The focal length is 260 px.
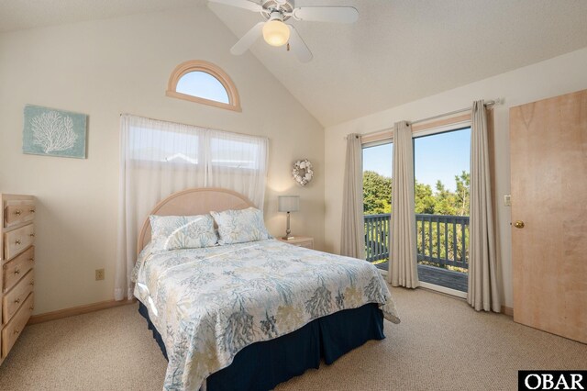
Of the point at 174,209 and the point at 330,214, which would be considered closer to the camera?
the point at 174,209

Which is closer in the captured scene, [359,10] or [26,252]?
[26,252]

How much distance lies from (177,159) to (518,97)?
381 cm

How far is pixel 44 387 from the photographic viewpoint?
164 centimetres

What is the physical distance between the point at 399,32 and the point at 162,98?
9.20ft

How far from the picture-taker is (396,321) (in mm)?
2230

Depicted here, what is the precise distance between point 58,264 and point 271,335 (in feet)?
8.02

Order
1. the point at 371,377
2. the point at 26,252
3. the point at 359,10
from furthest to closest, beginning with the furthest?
1. the point at 359,10
2. the point at 26,252
3. the point at 371,377

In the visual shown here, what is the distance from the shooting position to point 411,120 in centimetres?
357

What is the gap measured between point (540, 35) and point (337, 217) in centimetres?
324

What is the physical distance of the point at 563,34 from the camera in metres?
2.31

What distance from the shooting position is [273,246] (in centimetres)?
282

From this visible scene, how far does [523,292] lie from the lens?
2.49m

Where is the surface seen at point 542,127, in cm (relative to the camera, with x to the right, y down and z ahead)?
(227, -62, 241)

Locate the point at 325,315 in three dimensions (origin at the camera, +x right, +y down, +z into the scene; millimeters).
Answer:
(219, 827, 1824)

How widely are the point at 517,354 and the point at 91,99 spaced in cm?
448

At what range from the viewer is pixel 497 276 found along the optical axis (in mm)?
2791

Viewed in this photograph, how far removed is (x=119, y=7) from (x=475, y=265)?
470cm

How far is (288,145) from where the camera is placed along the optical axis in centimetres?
437

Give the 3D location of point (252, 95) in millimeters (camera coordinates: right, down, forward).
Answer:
(-614, -1498, 3975)

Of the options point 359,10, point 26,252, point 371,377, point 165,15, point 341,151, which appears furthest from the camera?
point 341,151

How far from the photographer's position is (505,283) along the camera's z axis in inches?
109

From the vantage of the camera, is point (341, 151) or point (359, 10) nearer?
point (359, 10)
